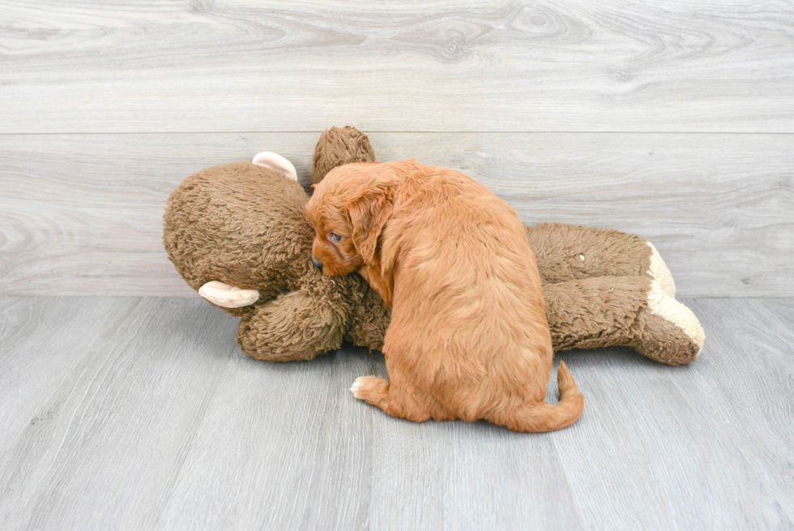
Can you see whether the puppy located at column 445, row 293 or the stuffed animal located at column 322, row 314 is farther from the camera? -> the stuffed animal
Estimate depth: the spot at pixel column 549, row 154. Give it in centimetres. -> 74.4 centimeters
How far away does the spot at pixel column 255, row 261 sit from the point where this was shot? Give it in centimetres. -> 66.3 centimeters
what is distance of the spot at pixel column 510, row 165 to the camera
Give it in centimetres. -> 74.9 centimeters
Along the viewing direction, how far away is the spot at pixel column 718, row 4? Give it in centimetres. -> 69.7 centimeters
